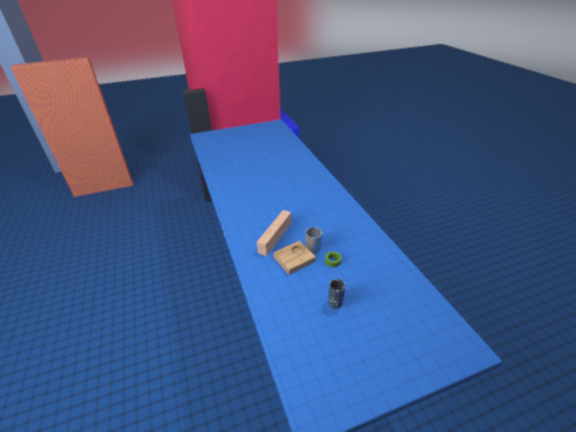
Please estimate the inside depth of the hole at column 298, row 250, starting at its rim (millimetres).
11 mm

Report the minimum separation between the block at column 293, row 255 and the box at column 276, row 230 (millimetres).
25 mm

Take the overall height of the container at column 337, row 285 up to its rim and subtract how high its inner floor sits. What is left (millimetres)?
70 mm

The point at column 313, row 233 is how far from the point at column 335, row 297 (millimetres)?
262 mm

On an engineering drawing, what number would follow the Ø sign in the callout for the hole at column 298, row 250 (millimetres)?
43 mm

